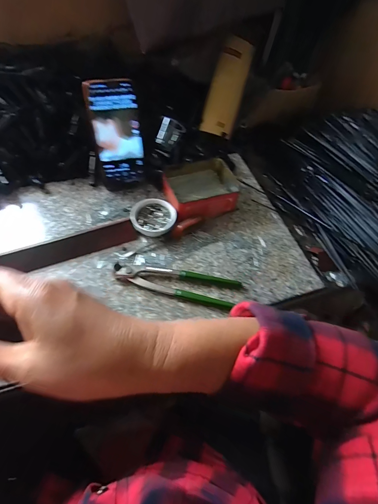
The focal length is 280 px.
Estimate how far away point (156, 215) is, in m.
0.467
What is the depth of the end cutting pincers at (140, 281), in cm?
42.4
